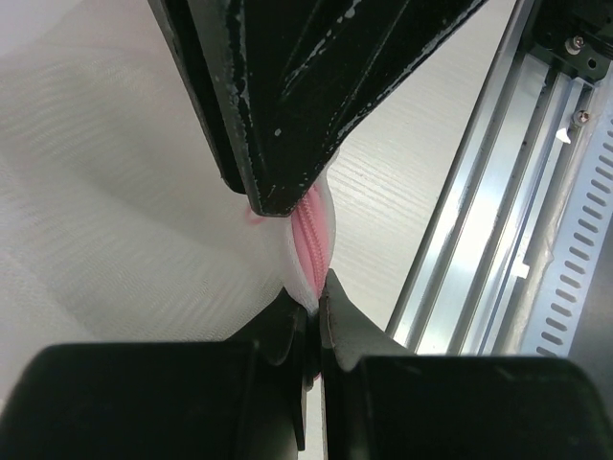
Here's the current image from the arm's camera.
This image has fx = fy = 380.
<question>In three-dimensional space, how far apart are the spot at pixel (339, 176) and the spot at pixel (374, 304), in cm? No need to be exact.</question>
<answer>8</answer>
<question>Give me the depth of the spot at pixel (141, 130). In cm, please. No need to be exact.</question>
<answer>22</answer>
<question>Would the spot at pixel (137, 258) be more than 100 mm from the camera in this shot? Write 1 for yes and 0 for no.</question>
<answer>1</answer>
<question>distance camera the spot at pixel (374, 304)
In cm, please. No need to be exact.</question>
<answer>24</answer>
